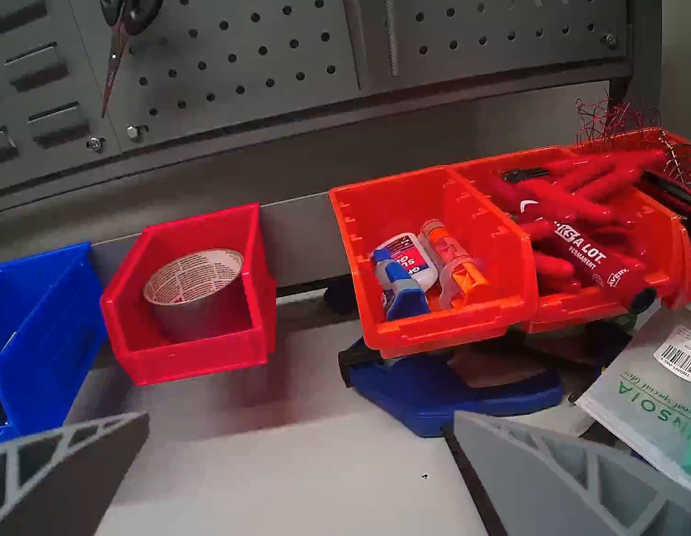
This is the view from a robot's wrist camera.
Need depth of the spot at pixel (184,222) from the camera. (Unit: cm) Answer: 37.5 centimeters
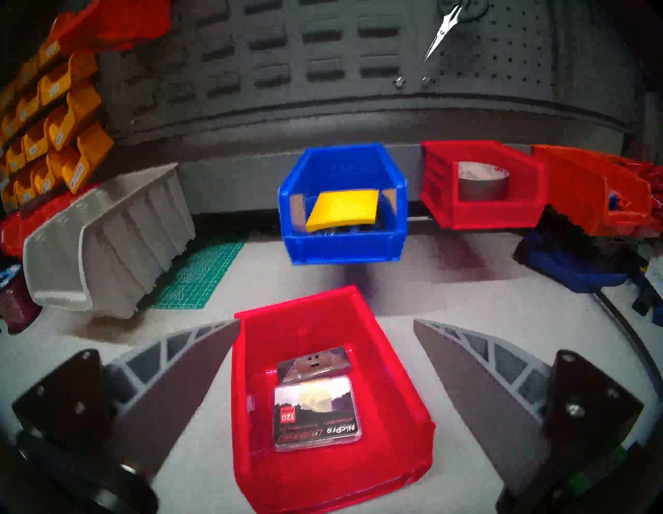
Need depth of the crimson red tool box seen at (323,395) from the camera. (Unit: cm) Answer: 19.4 centimeters
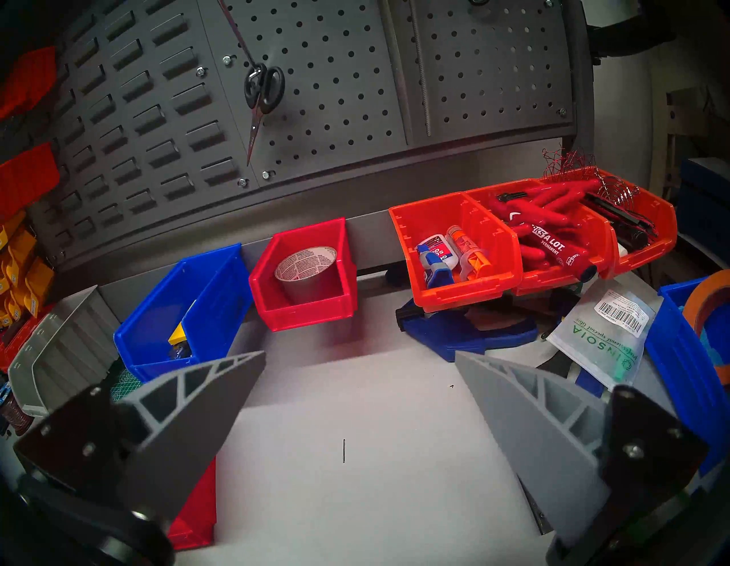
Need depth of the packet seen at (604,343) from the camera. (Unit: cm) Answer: 25.1 centimeters
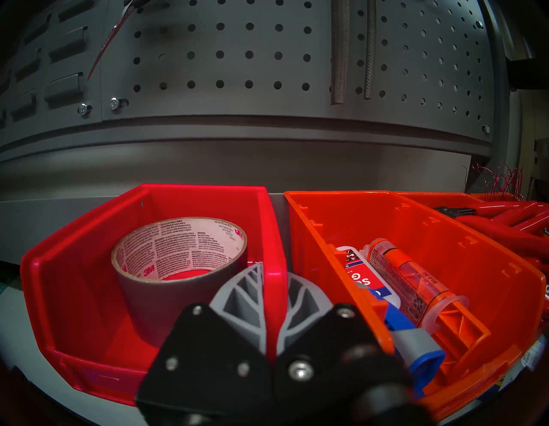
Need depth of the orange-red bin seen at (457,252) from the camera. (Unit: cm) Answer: 10.7 centimeters
